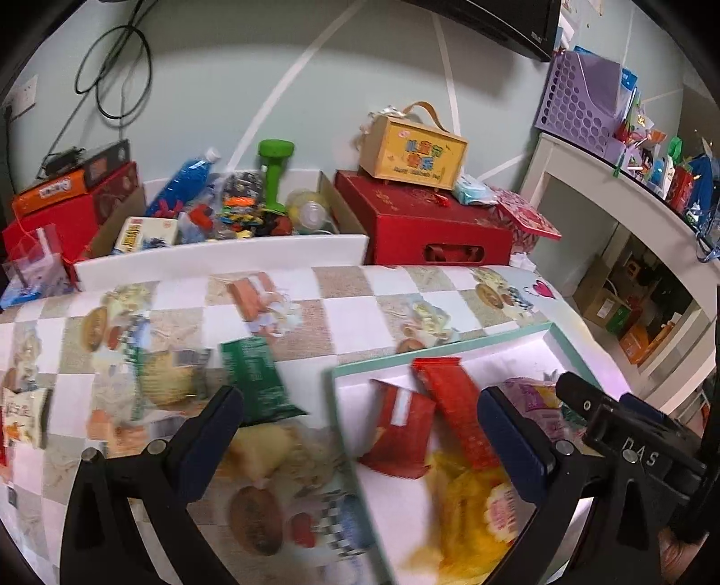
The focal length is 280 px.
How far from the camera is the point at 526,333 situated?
0.29m

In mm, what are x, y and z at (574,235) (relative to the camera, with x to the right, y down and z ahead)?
(1075, -307, 1066)

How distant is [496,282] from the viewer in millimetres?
403

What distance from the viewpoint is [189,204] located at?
0.43 m

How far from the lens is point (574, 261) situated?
3.972 ft

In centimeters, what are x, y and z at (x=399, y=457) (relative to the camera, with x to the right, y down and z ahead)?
(2.7, 11.1, 16.3)

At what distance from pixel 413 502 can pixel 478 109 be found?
0.80 meters

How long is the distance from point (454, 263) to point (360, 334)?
0.30 metres

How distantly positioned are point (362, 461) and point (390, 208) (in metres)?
0.38

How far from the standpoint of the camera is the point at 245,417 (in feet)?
0.56

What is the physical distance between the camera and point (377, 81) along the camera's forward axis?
18.58 inches

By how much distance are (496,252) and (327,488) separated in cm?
52.9

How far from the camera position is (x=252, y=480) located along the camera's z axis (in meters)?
0.15

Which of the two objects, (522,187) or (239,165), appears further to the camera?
(522,187)

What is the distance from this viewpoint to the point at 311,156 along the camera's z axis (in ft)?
1.81

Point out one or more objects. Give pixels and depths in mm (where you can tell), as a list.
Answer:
- dark green packet (258, 378): 192 mm
- worktop (351, 310): 293 mm
- yellow box (414, 148): 506 mm
- red case (427, 225): 447 mm
- small red packet (400, 432): 178 mm
- pale packet (24, 419)

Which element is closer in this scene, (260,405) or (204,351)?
(260,405)
